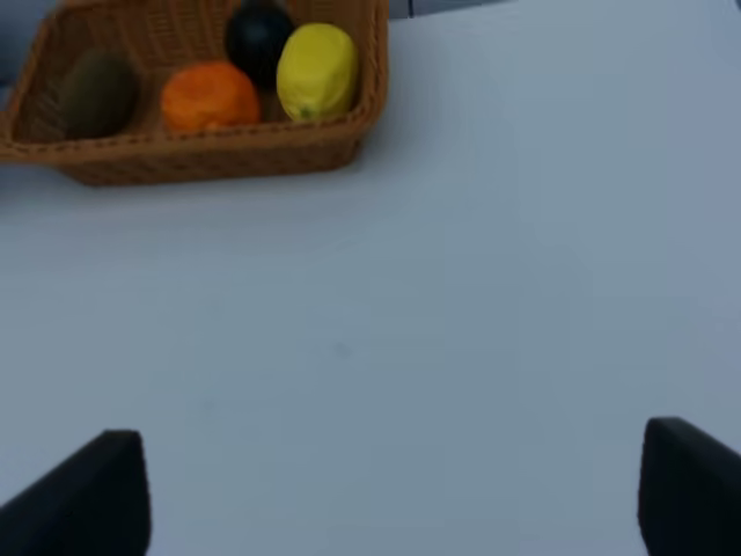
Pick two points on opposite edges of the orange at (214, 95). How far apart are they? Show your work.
True span ≈ 7.1 cm
Opposite edges: (161, 102), (254, 90)
Apparent span = √((254 − 161)² + (102 − 90)²) = 94 px
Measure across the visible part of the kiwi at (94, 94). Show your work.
True span ≈ 6.5 cm
Opposite edges: (59, 94), (138, 94)
Apparent span = 138 − 59 = 79 px
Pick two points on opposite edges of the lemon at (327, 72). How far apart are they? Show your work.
True span ≈ 6.0 cm
Opposite edges: (278, 72), (357, 72)
Apparent span = 357 − 278 = 79 px
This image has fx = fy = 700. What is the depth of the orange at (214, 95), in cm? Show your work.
Distance = focal length × true span / apparent span = 700 × 7.1 / 94 = 52.9 cm
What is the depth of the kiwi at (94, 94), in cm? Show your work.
Distance = focal length × true span / apparent span = 700 × 6.5 / 79 = 57.6 cm
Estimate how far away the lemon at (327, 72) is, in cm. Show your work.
Distance = focal length × true span / apparent span = 700 × 6.0 / 79 = 53.2 cm
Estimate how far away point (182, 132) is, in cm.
49.6
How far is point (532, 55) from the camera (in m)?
0.61
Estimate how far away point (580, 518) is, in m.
0.39
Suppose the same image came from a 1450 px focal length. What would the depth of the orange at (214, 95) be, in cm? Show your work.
Distance = focal length × true span / apparent span = 1450 × 7.1 / 94 = 109.5 cm
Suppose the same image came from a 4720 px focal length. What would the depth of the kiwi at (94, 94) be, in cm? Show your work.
Distance = focal length × true span / apparent span = 4720 × 6.5 / 79 = 388.4 cm
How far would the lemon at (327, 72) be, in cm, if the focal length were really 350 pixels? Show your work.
Distance = focal length × true span / apparent span = 350 × 6.0 / 79 = 26.6 cm
